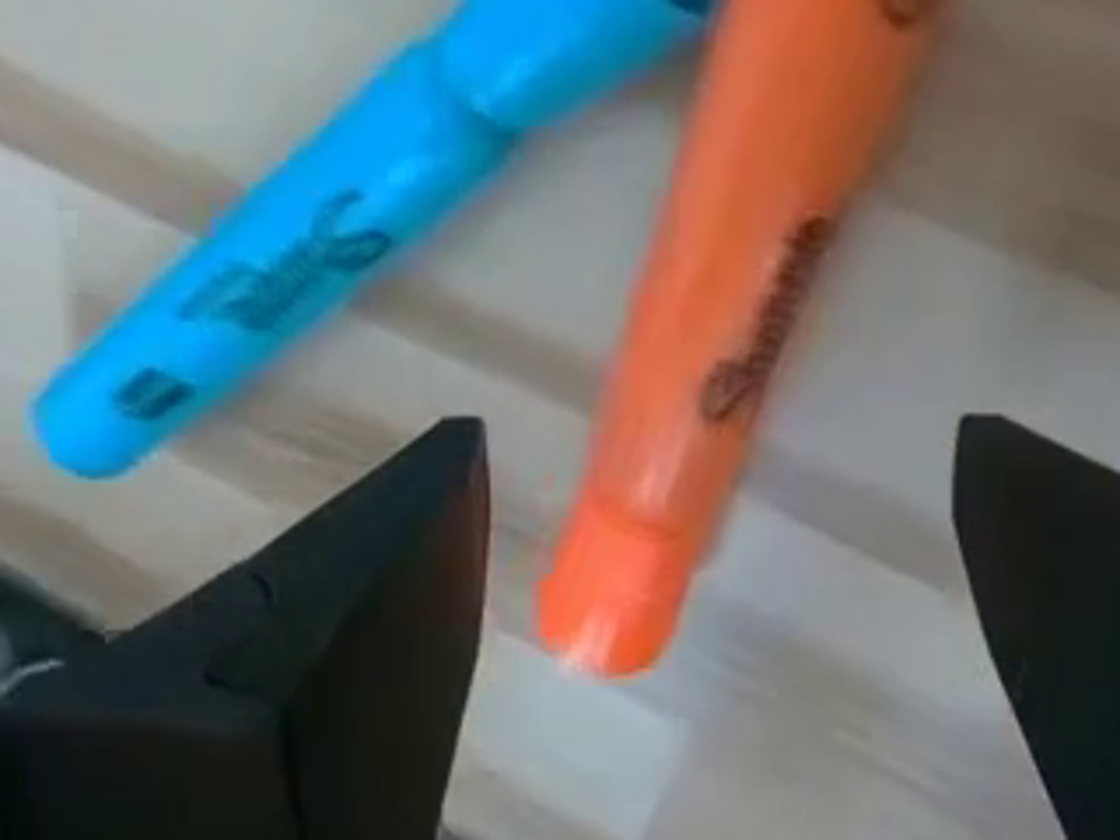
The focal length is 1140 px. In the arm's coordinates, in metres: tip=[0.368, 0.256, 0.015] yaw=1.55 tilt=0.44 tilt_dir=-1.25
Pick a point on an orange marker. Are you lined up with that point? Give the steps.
Orange marker: pixel (803, 148)
Spot straight below the gripper: (749, 405)
Offset right in the picture: about 0.003 m
Offset up in the picture: about 0.029 m
Picture right, in the arm's axes = (cos(yaw), sin(yaw)) = (cos(1.55), sin(1.55)) = (0.021, 1.000)
Picture up, in the arm's axes = (-sin(yaw), cos(yaw)) = (-1.000, 0.021)
Move = offset right * picture right + offset up * picture up = 0.003 * (0.021, 1.000) + 0.029 * (-1.000, 0.021) = (-0.029, 0.004) m
New position = tip + move = (0.368, 0.256) + (-0.029, 0.004) = (0.339, 0.260) m
Distance to move = sqrt((-0.029)^2 + 0.004^2) = 0.029 m
Lined up (within 0.02 m)? 0.029 >= 0.02, so no
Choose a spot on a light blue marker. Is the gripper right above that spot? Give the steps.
Light blue marker: pixel (365, 218)
Spot straight below the gripper: (749, 405)
Offset right in the picture: about -0.041 m
Offset up in the picture: about 0.015 m
Picture right, in the arm's axes = (cos(yaw), sin(yaw)) = (cos(1.55), sin(1.55)) = (0.021, 1.000)
Picture up, in the arm's axes = (-sin(yaw), cos(yaw)) = (-1.000, 0.021)
Move = offset right * picture right + offset up * picture up = -0.041 * (0.021, 1.000) + 0.015 * (-1.000, 0.021) = (-0.016, -0.041) m
New position = tip + move = (0.368, 0.256) + (-0.016, -0.041) = (0.352, 0.215) m
Distance to move = sqrt((-0.016)^2 + (-0.041)^2) = 0.044 m
Lined up (within 0.02 m)? 0.044 >= 0.02, so no
